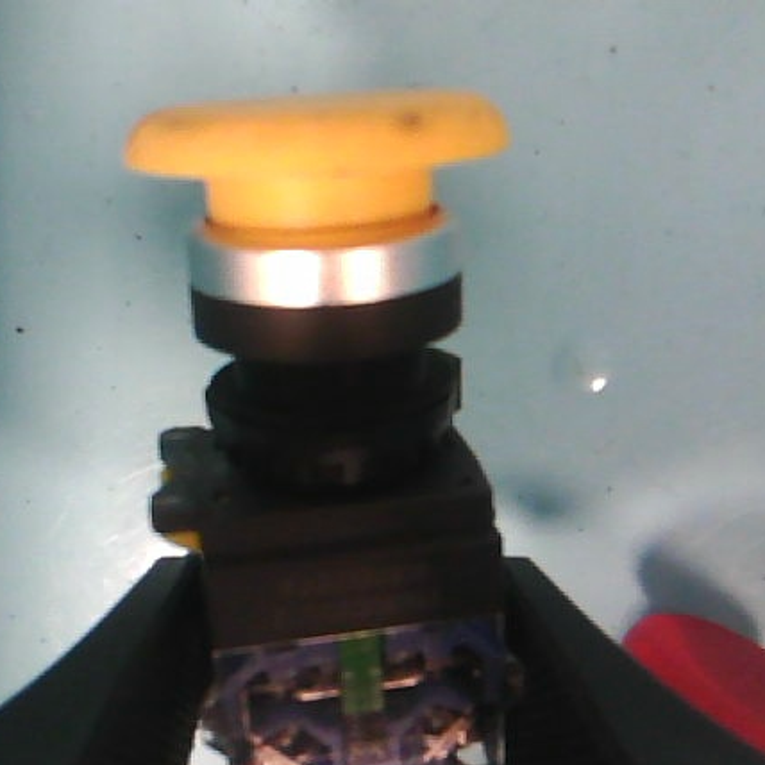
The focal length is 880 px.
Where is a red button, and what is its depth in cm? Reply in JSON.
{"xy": [726, 674], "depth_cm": 13.1}
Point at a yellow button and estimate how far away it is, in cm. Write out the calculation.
Position in the image: (301, 161)
Edge pixels: (149, 173), (494, 153)
Size in pixels = √((494 − 149)² + (173 − 153)²) = 346 px
Physical size ≈ 3.5 cm
Distance from the camera = focal length × physical size ÷ size in pixels = 880 × 3.5 ÷ 346 = 8.9 cm
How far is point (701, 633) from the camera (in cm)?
13.7
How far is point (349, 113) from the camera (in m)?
0.08
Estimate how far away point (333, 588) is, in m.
0.09
